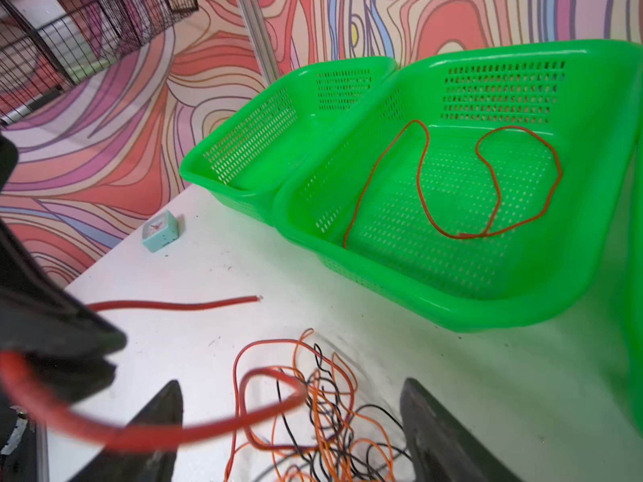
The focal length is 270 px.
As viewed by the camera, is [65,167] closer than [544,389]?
No

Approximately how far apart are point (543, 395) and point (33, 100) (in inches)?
26.23

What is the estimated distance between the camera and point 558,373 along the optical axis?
23.6 cm

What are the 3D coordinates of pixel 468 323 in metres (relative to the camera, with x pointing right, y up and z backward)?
(0.091, -0.049, -0.184)

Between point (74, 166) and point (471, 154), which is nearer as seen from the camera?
point (471, 154)

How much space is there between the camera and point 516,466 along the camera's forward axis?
20.7 cm

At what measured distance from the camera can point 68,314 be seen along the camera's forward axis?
5.7 cm

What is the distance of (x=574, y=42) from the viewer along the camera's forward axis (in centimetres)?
34.8

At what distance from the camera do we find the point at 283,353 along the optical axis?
0.295 metres

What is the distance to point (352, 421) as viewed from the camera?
243 millimetres

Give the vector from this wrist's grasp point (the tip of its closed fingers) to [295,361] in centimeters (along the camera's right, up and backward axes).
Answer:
(-1.6, -7.0, -19.3)

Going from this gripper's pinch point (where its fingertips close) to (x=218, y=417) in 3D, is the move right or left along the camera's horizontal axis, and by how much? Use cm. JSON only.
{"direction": "left", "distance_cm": 9.4}

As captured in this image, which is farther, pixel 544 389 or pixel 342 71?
pixel 342 71

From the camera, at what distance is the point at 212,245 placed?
445mm

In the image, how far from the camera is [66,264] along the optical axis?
1.727 ft

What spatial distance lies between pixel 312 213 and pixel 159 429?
0.986ft

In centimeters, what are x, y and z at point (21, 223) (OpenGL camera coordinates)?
(-58.3, 3.2, -45.2)

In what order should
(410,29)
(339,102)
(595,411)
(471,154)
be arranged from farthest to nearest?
1. (339,102)
2. (410,29)
3. (471,154)
4. (595,411)

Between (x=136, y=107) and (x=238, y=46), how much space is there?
288 millimetres

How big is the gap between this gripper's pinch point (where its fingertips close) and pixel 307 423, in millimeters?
188

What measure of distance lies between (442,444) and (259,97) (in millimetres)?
607

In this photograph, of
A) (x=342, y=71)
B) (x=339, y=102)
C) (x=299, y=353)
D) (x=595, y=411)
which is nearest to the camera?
(x=595, y=411)

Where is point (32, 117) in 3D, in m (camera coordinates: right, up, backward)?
(-0.520, 0.209, -0.420)

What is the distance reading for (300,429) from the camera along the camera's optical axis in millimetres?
247

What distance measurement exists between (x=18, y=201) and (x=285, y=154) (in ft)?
1.702

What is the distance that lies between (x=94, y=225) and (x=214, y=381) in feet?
1.626

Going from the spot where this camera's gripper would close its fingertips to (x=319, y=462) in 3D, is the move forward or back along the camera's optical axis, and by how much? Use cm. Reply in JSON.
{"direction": "forward", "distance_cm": 13.4}
